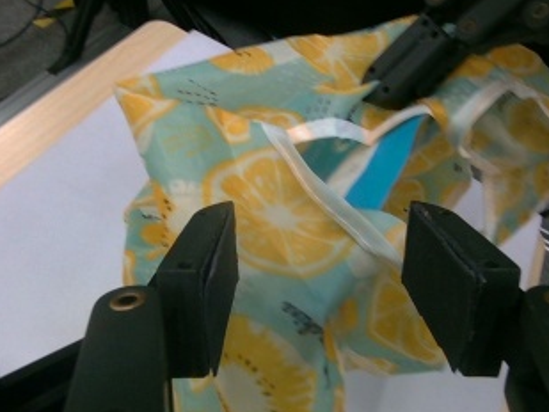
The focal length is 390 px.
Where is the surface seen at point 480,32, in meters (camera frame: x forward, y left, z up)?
(0.136, -0.074, 0.062)

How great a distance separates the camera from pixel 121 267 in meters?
0.351

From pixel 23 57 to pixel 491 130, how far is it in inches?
60.25

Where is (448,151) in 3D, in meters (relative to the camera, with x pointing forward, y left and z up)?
(0.168, -0.077, 0.024)

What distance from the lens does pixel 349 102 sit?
0.532 ft

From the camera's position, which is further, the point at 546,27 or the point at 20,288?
the point at 20,288

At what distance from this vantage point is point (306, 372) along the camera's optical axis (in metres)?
0.138

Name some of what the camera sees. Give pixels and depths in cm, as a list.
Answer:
- white strap [326, 194]: 12.4 cm

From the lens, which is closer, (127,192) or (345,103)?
(345,103)

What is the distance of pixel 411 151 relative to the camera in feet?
0.527

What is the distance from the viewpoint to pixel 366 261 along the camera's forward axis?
127mm

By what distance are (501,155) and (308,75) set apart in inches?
3.82

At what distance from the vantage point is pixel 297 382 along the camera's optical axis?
13.9cm

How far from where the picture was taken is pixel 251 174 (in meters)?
0.131

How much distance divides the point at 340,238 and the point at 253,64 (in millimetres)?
90

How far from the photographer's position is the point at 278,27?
1.417 metres

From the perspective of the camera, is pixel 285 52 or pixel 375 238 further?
pixel 285 52

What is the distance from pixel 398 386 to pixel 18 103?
1.294 metres
